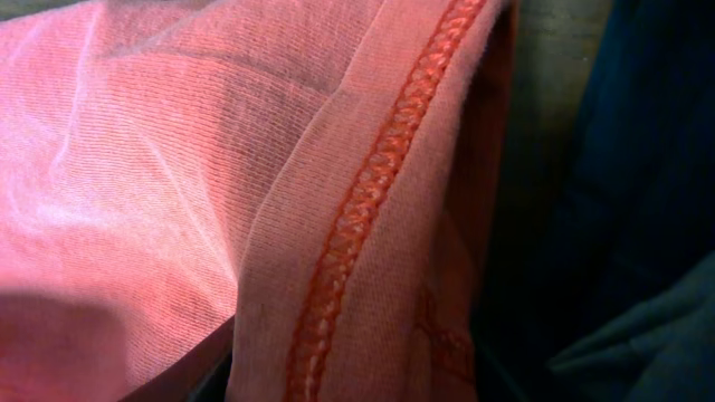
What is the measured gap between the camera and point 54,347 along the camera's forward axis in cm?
13.2

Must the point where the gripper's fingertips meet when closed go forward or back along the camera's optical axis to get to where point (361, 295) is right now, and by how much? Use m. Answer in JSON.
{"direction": "back", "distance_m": 0.032}

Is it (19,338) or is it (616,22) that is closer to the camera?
(616,22)

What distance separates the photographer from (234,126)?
0.089 metres

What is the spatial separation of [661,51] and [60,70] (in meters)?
0.158

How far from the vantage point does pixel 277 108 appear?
8.7 cm

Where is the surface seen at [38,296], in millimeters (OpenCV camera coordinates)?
(-116, 36, 132)

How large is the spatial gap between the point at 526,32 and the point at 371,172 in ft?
0.195

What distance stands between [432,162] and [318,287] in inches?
1.19

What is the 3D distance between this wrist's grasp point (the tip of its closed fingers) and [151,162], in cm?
7.2

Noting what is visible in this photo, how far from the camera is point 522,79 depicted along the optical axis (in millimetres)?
91

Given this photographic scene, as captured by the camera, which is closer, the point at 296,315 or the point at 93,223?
the point at 296,315

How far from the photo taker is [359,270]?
6.3cm

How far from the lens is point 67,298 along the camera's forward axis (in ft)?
0.424

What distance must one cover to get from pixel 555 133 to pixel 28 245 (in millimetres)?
174

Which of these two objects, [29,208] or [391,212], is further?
[29,208]

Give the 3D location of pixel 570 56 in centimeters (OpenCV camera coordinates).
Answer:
(5.3, -3.5, 8.8)

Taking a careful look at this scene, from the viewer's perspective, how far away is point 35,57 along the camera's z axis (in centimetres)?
11.5

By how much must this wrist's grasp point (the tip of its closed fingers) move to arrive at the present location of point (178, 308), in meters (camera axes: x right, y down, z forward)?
(-0.056, 0.000, 0.020)

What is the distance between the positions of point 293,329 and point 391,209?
0.090 feet

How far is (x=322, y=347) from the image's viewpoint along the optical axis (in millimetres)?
62

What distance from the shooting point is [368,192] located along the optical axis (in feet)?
0.214

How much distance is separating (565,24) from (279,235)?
85 millimetres

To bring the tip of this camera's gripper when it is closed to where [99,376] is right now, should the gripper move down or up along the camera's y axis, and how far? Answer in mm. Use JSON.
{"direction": "down", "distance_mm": 28}

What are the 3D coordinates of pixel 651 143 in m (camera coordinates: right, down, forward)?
(0.059, -0.011, 0.071)
